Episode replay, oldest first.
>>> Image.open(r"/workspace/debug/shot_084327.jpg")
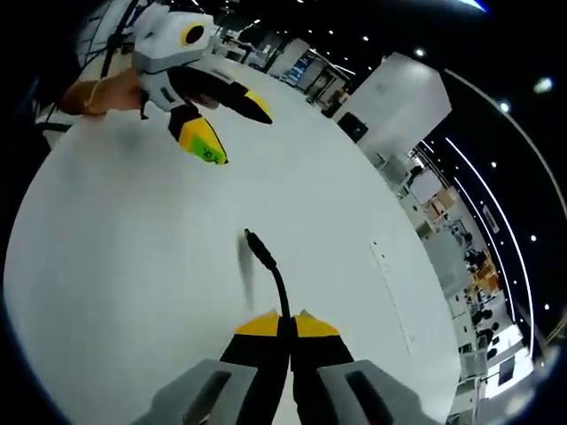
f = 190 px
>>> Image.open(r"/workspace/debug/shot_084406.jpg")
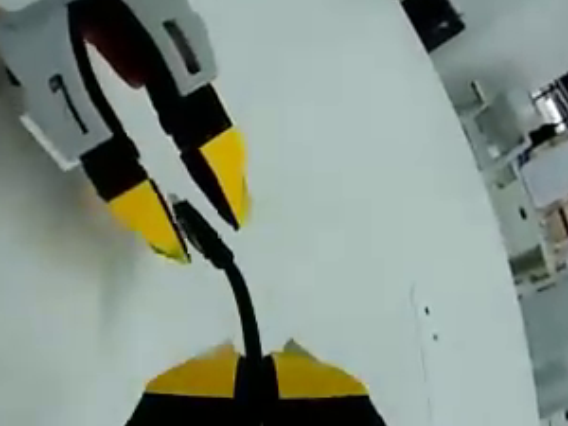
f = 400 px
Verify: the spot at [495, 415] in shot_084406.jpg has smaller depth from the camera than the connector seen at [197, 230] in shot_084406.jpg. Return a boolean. false
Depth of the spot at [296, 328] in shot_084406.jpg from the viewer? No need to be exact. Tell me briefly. 11 inches, roughly.
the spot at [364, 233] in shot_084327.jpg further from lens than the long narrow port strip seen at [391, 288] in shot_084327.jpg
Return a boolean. true
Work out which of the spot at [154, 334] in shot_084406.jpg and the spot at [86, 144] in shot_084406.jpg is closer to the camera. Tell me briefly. It's the spot at [86, 144] in shot_084406.jpg.
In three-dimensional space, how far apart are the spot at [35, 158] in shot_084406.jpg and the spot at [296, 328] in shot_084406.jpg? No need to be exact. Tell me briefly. approx 8 inches
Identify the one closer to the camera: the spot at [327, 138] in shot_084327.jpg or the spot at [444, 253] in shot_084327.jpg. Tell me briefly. The spot at [327, 138] in shot_084327.jpg is nearer the lens.
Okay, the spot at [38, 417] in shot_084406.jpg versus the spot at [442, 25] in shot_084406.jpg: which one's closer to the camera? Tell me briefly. The spot at [38, 417] in shot_084406.jpg is nearer the lens.
